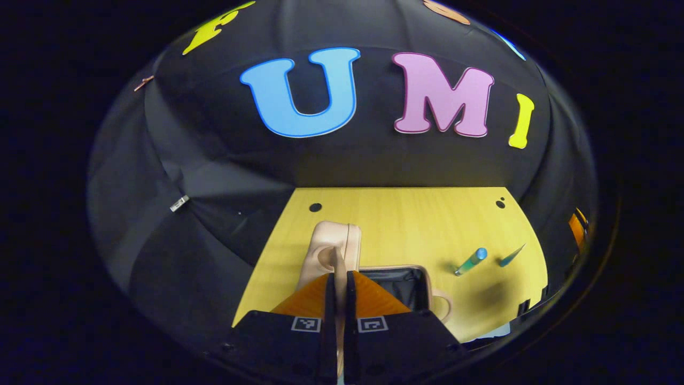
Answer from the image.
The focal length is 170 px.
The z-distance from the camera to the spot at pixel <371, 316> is 0.072 meters.
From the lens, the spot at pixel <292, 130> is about 0.494 meters away.
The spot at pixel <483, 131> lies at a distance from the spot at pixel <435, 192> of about 0.386 meters.
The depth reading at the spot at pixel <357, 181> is 0.704 meters.
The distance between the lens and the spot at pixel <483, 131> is 0.432 meters.
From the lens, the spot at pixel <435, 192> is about 0.712 meters away.
